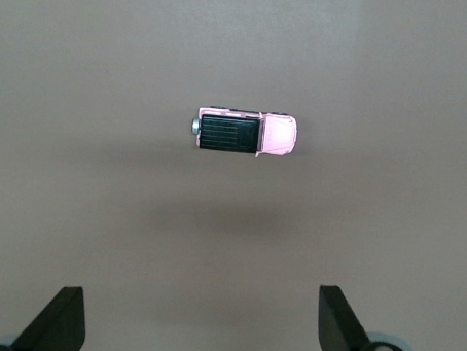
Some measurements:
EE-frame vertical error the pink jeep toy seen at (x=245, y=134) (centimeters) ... 4.5 up
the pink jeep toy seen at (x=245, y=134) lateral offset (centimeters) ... 3.1 right
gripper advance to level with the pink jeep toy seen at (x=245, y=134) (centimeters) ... 32.2
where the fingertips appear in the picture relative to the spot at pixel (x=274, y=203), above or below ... below
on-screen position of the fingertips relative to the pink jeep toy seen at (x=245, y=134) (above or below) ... below
